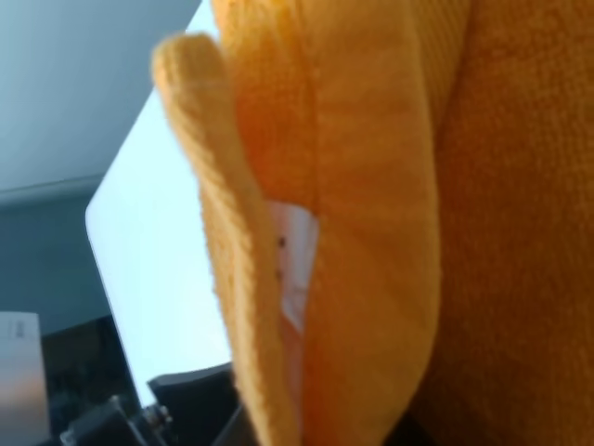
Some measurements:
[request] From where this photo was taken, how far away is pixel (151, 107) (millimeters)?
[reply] Pixel (151, 107) lies at roughly 328 mm from the camera.
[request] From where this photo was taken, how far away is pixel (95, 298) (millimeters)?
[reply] Pixel (95, 298) lies at roughly 882 mm from the camera.
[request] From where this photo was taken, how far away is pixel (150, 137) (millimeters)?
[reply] Pixel (150, 137) lies at roughly 338 mm from the camera.
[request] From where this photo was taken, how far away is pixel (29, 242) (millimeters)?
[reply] Pixel (29, 242) lies at roughly 802 mm from the camera.
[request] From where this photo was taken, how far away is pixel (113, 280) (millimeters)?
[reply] Pixel (113, 280) lies at roughly 464 mm from the camera.
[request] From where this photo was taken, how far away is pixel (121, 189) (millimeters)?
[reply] Pixel (121, 189) lies at roughly 404 mm from the camera.
